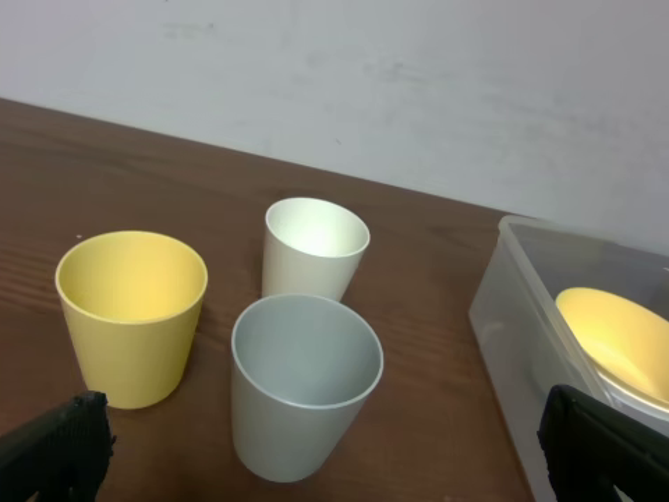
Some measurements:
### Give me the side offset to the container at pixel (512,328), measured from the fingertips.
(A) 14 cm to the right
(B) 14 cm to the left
(A)

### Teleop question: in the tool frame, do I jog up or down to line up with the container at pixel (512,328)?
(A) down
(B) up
(A)

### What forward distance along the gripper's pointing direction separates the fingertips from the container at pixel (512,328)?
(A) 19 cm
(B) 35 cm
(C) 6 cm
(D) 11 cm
(A)

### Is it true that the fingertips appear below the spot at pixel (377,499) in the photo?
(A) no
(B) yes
(A)

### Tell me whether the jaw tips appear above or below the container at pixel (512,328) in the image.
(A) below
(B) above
(A)

